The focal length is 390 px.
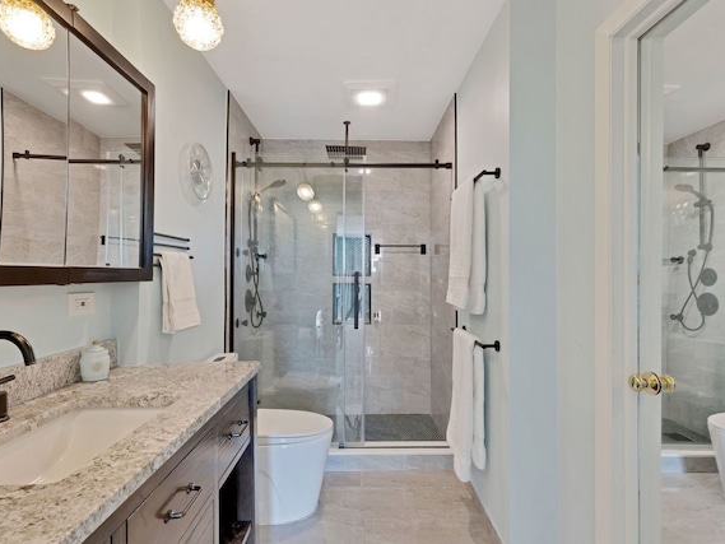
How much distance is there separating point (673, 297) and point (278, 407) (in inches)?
96.2

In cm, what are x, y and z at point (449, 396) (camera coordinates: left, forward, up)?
(-62, 284, -90)

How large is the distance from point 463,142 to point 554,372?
150 cm

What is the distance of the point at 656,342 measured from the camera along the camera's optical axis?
3.73 feet

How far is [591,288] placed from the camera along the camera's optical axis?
1.30m

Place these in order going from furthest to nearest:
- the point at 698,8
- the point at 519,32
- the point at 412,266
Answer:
1. the point at 412,266
2. the point at 519,32
3. the point at 698,8

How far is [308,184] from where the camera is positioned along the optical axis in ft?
9.36

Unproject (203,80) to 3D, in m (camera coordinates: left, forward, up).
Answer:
(0.89, 2.19, 1.07)

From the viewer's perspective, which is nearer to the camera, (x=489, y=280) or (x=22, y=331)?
(x=22, y=331)

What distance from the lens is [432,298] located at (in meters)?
3.46

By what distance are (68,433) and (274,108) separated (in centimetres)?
244

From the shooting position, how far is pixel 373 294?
356 centimetres

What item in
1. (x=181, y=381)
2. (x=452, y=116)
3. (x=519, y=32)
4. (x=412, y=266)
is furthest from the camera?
(x=412, y=266)

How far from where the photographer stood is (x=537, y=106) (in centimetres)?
172

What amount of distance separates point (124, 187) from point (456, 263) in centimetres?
161

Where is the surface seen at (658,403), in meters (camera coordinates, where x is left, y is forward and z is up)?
(-0.85, 1.13, -0.38)

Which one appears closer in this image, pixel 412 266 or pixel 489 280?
pixel 489 280

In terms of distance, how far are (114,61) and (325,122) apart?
1904 mm

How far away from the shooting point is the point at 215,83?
237 cm

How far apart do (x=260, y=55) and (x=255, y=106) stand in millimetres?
707

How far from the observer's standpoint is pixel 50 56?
114 centimetres

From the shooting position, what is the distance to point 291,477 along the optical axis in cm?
205

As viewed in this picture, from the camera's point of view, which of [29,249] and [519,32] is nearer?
[29,249]
